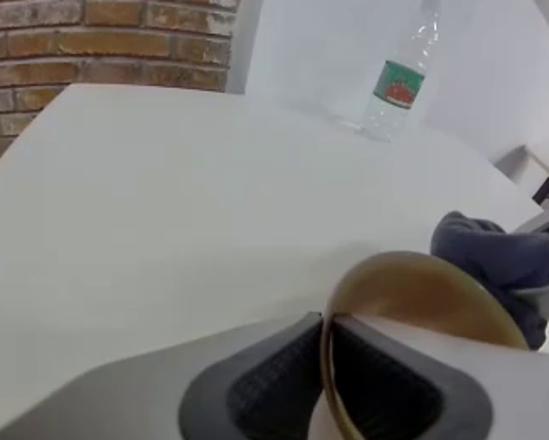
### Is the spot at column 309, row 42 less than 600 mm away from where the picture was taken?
Yes

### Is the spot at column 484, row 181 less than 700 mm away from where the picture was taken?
Yes

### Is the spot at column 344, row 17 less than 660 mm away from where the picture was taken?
Yes

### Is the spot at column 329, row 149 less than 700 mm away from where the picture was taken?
Yes

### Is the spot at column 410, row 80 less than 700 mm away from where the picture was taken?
Yes

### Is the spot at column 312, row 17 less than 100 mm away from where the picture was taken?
No

